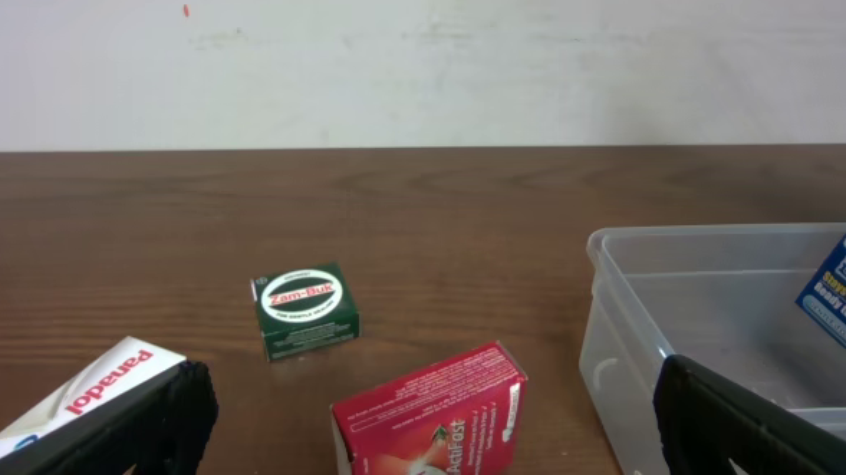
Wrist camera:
> Are the gripper fingertips closer than 50 cm to the green box @ (308, 312)? Yes or no?
yes
> How far off are the gripper fingertips from the red box @ (431, 425)? Give it in cm. Just the number.
11.4
> How far am I from the container @ (697, 286), measured at the fingertips? Give it in cm. Just the number.
25.9
